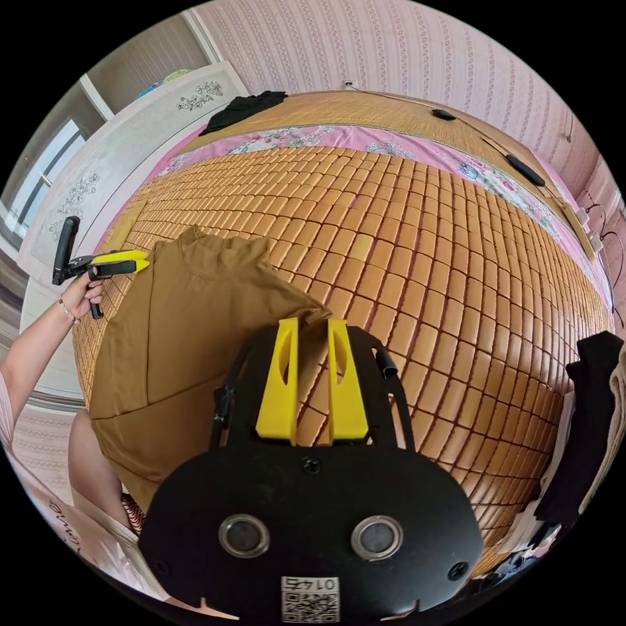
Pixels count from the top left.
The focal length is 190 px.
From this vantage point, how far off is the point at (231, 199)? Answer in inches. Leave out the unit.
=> 10.5
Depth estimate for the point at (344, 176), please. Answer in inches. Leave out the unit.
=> 9.4
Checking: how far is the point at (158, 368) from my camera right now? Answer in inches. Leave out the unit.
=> 7.4
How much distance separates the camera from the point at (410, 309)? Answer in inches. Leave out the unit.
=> 6.3
